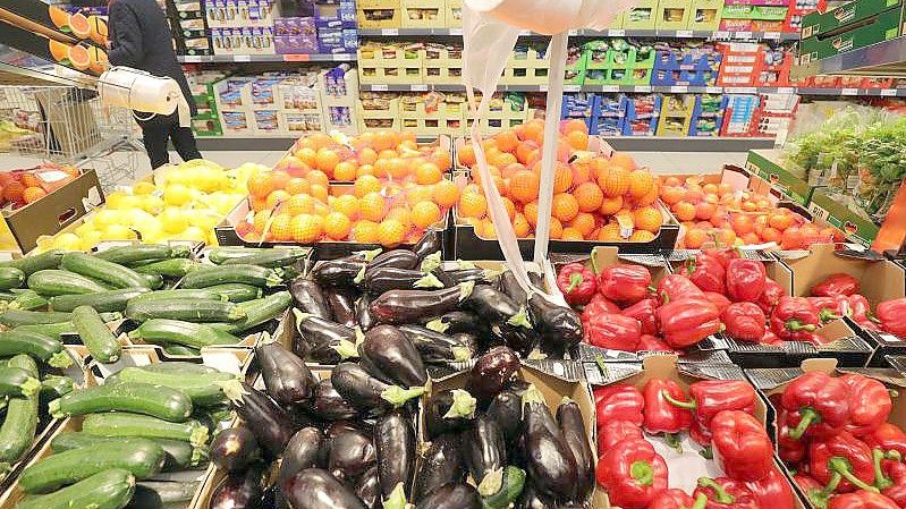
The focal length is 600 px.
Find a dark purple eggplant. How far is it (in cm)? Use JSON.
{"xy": [547, 450], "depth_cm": 74.4}
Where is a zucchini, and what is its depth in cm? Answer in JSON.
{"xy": [93, 464], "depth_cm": 75.0}
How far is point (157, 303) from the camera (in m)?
1.006
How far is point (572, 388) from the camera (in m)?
0.902
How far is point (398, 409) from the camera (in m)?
0.797
